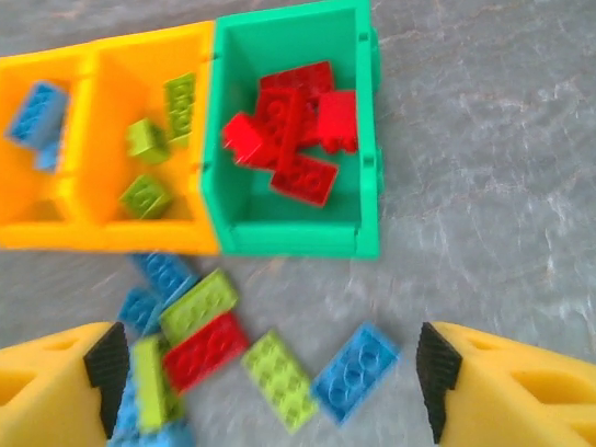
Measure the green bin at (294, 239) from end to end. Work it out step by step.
Real size ≈ 18.3 cm
Opposite edges: (292, 7), (292, 254)
Size in the image = 254 - 7 = 247 px
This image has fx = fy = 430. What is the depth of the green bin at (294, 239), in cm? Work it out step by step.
Depth = focal length × real size / size in the image = 430 × 18.3 / 247 = 31.9 cm
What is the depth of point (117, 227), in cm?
35.5
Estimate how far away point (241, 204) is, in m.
0.349
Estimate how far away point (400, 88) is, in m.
0.357
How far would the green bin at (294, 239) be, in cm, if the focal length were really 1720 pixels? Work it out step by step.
Depth = focal length × real size / size in the image = 1720 × 18.3 / 247 = 127.4 cm
